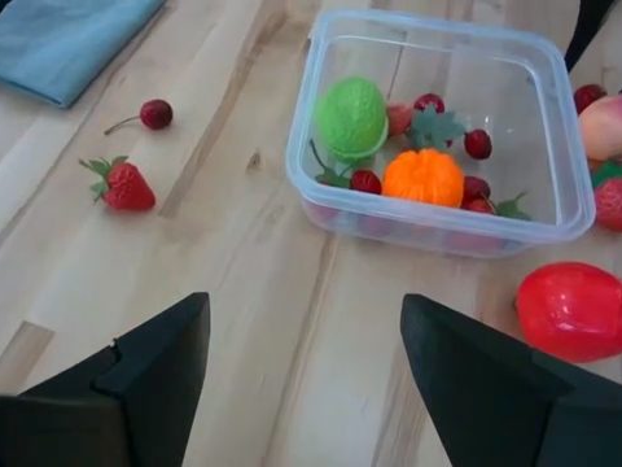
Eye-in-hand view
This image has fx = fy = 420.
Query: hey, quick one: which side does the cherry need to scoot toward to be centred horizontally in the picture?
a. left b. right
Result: b. right
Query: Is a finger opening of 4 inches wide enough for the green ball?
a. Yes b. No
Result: a. Yes
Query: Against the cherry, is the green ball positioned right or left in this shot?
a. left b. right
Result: b. right
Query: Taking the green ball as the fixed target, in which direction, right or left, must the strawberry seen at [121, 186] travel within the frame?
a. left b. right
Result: b. right
